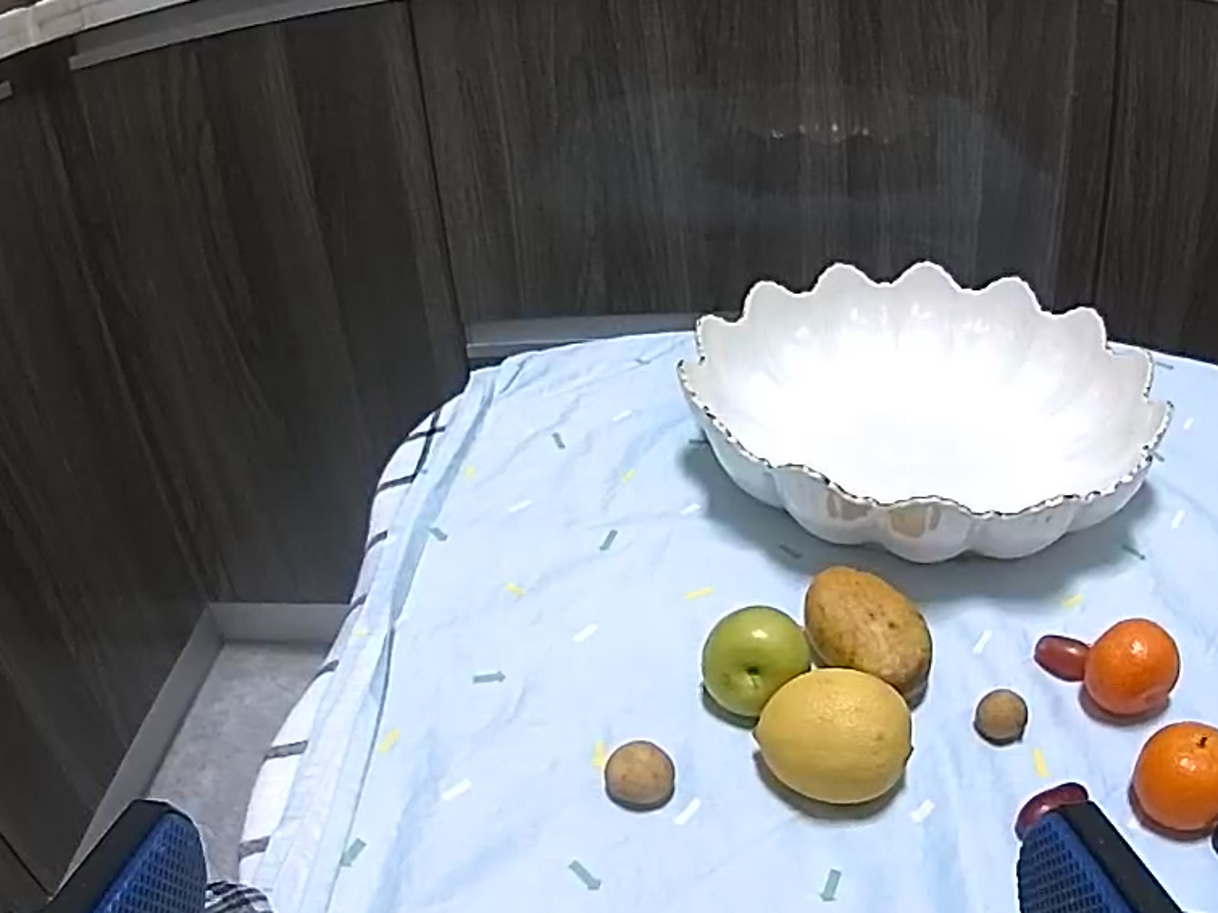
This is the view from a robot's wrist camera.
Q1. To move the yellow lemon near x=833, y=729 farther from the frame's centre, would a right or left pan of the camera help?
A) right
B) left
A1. B

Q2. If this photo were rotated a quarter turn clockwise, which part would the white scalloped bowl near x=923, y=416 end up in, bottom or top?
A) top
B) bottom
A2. B

